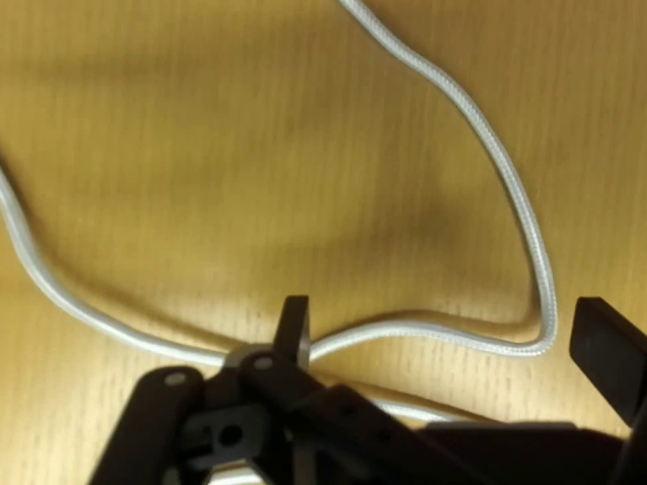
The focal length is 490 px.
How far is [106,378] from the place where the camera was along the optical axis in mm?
210

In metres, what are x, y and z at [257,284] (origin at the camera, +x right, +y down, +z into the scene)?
(-0.028, 0.018, 0.209)

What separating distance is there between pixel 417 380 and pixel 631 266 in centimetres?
10.6

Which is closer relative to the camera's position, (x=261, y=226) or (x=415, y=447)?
(x=415, y=447)

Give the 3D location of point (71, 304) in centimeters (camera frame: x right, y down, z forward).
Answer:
(-10.2, 2.5, 20.6)

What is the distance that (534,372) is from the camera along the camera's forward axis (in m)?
0.211

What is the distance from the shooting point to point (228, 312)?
0.209 meters

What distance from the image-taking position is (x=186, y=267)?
20.8 centimetres

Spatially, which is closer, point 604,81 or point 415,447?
point 415,447

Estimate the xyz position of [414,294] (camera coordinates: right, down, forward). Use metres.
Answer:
(0.039, 0.022, 0.210)

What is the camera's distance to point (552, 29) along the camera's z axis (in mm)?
203

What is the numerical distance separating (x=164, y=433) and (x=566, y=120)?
0.640ft

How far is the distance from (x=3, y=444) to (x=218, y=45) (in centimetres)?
18.6

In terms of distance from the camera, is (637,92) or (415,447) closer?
(415,447)

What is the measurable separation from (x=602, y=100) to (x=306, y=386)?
0.600 feet

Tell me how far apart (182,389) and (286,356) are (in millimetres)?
26

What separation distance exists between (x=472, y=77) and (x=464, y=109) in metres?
0.014

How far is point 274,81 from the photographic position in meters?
0.204

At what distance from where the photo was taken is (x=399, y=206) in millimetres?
208

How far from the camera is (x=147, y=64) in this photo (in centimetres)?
20.3

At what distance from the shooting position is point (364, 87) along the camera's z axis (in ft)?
0.670
